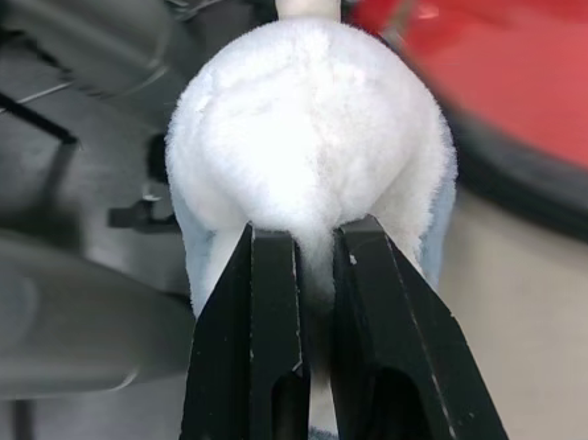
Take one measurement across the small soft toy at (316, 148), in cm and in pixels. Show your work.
Actual size ≈ 5.6 cm
Opposite edges: (169, 176), (446, 124)
Size in pixels = √((446 − 169)² + (176 − 124)²) = 282 px
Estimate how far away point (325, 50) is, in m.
0.10
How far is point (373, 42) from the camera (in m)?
0.10
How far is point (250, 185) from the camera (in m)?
0.09
